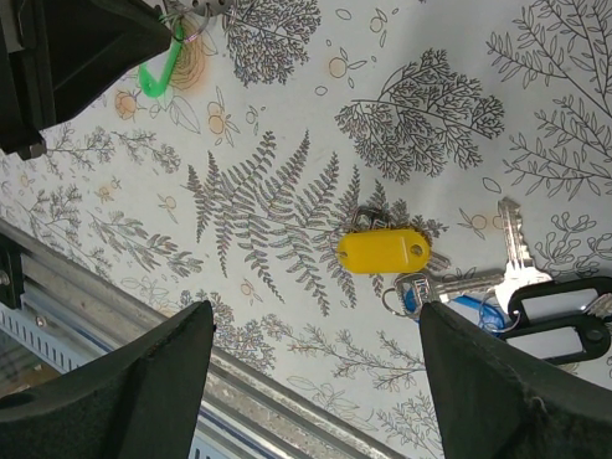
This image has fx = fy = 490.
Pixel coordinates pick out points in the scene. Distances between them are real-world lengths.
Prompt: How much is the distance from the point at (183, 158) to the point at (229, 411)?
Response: 18.3 cm

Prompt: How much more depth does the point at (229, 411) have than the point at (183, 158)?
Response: 5.3 cm

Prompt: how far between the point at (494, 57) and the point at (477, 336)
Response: 12.9 cm

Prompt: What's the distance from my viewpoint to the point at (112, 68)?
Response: 22.9 cm

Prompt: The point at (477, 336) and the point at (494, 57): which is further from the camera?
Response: The point at (494, 57)

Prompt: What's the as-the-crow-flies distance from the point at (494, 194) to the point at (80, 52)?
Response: 18.3 cm

